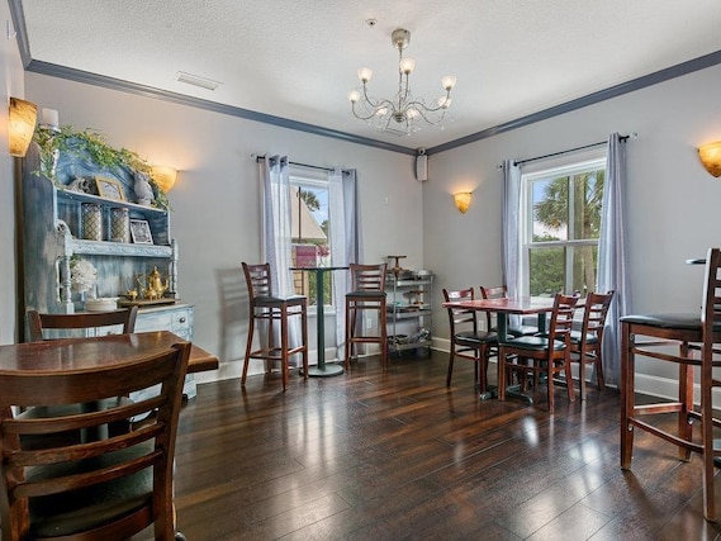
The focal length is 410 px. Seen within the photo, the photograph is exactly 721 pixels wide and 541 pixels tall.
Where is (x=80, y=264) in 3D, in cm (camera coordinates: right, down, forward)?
(-187, -4, 273)

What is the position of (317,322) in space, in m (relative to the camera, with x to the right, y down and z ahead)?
(-0.45, 0.54, 4.27)

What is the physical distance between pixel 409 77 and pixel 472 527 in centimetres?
323

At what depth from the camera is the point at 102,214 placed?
311 centimetres

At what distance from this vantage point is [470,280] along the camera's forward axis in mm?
4991

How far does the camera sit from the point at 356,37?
2838mm

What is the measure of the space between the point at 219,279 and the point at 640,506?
355 cm

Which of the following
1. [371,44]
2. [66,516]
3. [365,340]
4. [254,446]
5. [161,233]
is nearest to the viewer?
[66,516]

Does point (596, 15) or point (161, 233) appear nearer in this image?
point (596, 15)

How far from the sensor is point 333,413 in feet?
9.92

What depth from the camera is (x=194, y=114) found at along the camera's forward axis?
3.89m

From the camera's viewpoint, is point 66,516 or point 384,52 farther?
point 384,52

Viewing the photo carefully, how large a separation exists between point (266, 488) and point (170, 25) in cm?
287

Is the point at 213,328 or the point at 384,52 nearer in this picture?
the point at 384,52

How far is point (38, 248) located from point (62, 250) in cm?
14

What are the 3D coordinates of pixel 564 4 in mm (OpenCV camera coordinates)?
(1240, -1618, 2510)

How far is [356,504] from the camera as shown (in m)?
1.86

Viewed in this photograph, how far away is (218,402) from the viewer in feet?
10.8

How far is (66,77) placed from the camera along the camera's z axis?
3.29m

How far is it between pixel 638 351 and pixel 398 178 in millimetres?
3798

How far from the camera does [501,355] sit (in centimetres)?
327

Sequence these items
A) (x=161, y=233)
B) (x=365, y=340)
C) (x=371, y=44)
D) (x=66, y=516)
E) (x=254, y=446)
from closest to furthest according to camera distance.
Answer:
1. (x=66, y=516)
2. (x=254, y=446)
3. (x=371, y=44)
4. (x=161, y=233)
5. (x=365, y=340)

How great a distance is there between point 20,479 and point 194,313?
306 centimetres
